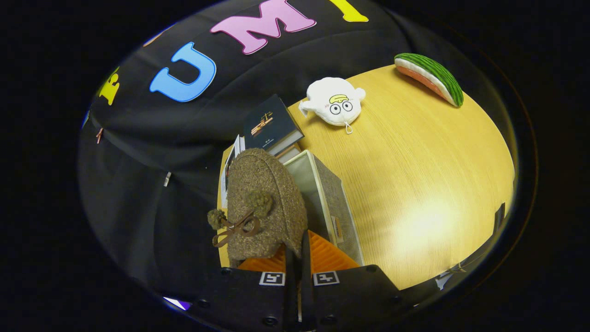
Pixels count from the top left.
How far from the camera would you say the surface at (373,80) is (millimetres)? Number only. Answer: 443
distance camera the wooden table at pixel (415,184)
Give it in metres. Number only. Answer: 0.257
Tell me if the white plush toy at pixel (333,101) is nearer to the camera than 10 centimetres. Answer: no
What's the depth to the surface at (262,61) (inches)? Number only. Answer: 17.7
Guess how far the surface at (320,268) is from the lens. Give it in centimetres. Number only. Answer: 7.7
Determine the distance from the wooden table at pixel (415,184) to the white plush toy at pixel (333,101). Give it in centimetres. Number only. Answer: 31.0
